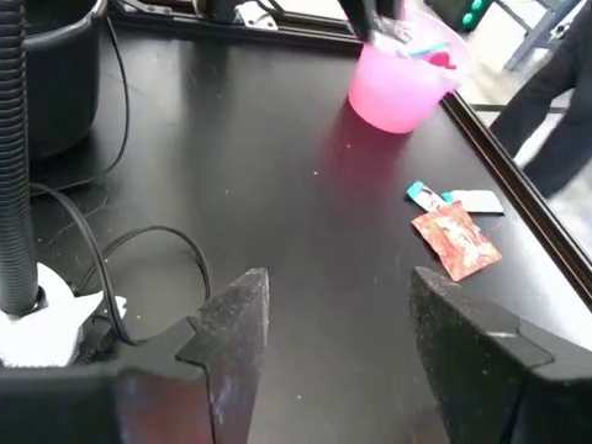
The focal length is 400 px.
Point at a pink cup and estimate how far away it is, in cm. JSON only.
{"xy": [398, 88], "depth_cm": 50.4}
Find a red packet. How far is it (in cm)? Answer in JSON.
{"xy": [468, 253], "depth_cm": 45.0}
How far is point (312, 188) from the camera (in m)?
0.45
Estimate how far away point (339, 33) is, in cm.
67.0
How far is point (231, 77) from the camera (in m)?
0.53
